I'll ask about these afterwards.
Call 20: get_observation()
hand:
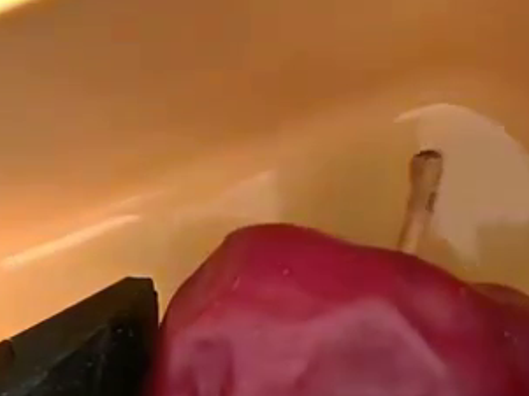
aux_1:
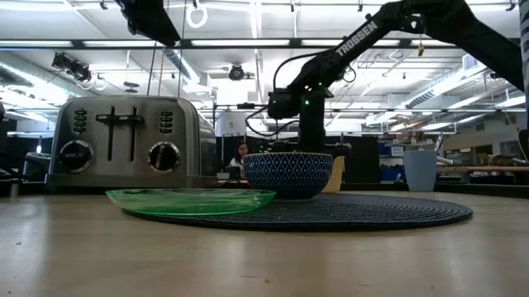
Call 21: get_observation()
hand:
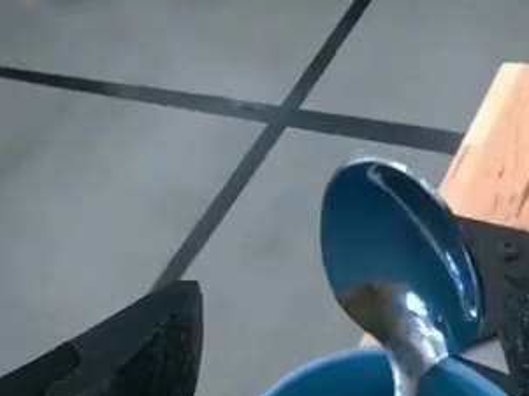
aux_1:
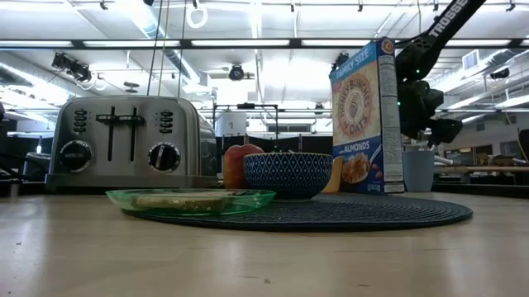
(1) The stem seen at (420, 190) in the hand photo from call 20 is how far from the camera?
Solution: The stem seen at (420, 190) in the hand photo from call 20 sits about 4.8 inches away.
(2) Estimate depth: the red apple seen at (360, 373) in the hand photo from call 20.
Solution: The camera is 2.9 inches from the red apple seen at (360, 373) in the hand photo from call 20.
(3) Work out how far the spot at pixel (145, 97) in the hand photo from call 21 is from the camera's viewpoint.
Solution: Close to 85.4 inches.
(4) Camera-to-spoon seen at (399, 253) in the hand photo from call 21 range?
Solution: The camera is 4.7 inches from the spoon seen at (399, 253) in the hand photo from call 21.
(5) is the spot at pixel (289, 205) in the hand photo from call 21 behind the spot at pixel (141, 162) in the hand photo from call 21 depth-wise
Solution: no
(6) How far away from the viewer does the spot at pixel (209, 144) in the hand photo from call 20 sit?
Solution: It's 4.7 inches away.
